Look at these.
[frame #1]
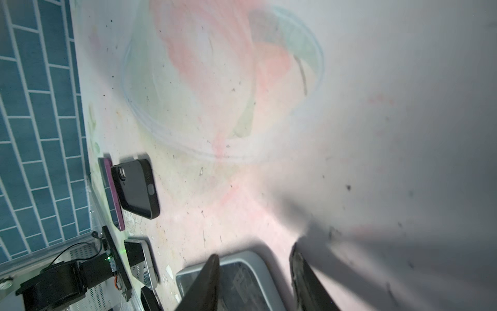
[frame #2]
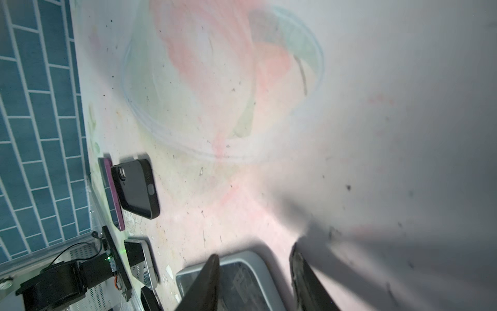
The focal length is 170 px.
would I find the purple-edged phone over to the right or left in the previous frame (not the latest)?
left
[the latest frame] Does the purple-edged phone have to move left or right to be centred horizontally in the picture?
right
